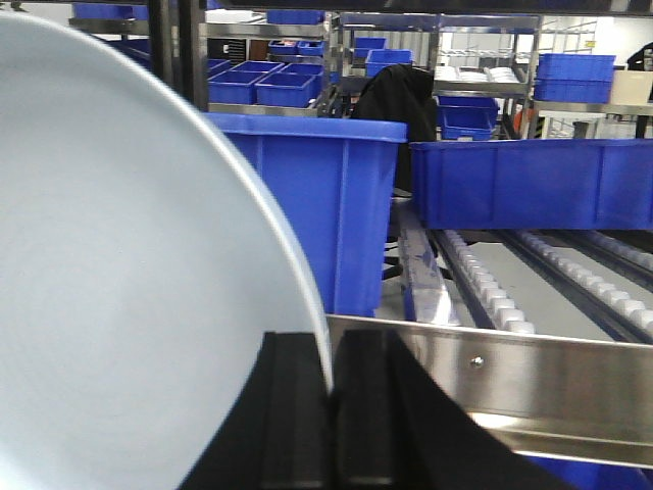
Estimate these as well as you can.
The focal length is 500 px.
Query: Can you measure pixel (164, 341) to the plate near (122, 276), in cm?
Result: 2.3cm
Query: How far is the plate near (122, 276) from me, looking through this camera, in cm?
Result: 15.1cm
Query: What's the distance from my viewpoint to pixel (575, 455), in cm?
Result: 37.9cm
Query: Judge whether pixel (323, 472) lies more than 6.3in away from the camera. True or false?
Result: false
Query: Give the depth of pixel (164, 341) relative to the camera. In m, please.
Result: 0.151m
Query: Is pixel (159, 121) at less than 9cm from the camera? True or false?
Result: false
